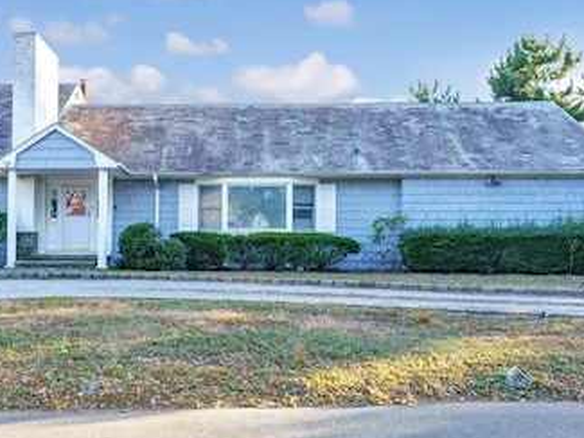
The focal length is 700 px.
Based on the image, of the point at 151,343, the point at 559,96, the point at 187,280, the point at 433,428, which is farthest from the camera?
the point at 559,96

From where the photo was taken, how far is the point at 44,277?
49.4 feet

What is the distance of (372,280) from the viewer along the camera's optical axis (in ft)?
49.5

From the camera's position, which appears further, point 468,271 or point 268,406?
point 468,271

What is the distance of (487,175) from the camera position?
19594mm

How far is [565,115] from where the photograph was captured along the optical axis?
74.5 feet

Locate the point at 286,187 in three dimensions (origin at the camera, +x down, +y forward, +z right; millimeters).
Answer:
(-865, 19438, -184)

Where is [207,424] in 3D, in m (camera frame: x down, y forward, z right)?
(1.53, 5.11, -0.63)

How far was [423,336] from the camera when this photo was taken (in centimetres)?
840

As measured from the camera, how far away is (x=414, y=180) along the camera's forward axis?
1953cm

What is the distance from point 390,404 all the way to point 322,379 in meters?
0.67

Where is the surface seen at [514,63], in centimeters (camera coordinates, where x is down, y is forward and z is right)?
(-705, 3365, 996)

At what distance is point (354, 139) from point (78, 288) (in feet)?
34.9

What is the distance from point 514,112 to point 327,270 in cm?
871

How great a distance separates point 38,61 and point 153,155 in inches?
165

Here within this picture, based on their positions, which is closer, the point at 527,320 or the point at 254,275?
the point at 527,320

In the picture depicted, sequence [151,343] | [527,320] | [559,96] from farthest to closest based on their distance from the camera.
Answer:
1. [559,96]
2. [527,320]
3. [151,343]

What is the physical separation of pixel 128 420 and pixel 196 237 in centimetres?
1277

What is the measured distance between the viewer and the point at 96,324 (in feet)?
27.2

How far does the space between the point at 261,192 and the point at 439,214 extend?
480 cm

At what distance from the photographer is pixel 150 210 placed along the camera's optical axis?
19.0 meters

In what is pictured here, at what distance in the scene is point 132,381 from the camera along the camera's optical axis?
606cm

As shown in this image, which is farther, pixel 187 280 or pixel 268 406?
pixel 187 280
